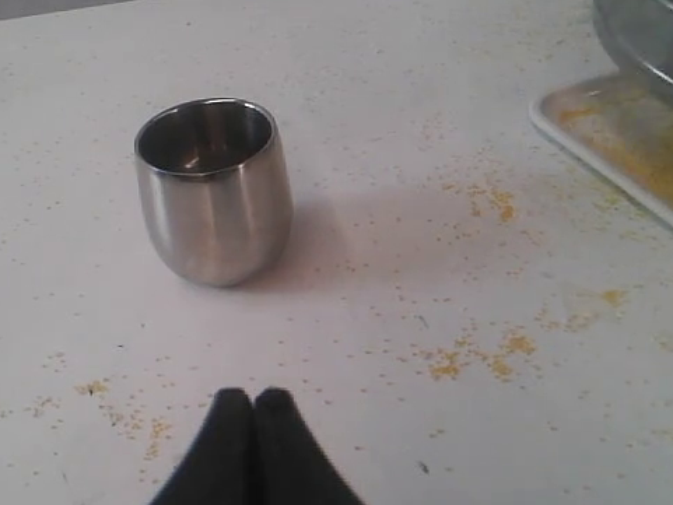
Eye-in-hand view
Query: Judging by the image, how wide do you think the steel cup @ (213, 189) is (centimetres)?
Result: 7.2 centimetres
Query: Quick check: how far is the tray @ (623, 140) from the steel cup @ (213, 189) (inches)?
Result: ~10.0 inches
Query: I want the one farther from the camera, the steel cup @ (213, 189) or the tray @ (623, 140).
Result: Probably the tray.
